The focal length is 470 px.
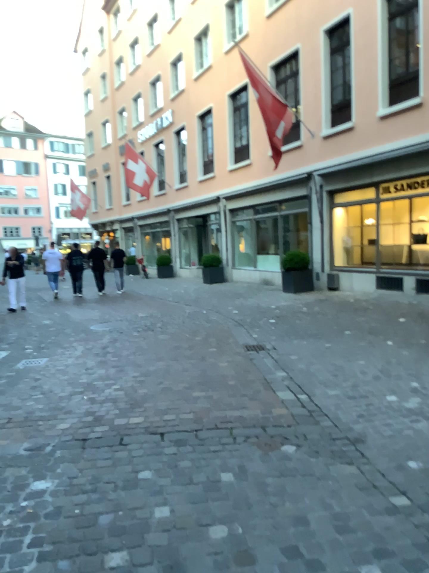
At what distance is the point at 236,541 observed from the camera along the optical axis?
82.2 inches

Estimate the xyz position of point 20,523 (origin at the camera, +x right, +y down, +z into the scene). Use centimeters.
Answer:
(-94, 118, 227)

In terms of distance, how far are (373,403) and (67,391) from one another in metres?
2.76

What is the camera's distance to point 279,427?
11.2 feet

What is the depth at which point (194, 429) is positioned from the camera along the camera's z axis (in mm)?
3387

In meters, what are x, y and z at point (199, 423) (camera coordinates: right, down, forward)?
(-0.11, 1.07, 3.51)

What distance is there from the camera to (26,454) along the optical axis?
312cm

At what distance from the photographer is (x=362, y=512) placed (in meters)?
2.31

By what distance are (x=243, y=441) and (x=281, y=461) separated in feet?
1.22

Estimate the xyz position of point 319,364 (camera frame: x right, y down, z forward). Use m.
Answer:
(1.10, 0.88, 4.87)

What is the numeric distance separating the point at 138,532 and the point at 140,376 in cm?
270

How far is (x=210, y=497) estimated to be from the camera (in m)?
2.45

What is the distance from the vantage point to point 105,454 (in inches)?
119

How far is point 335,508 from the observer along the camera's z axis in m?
2.35

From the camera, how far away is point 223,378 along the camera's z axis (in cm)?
463
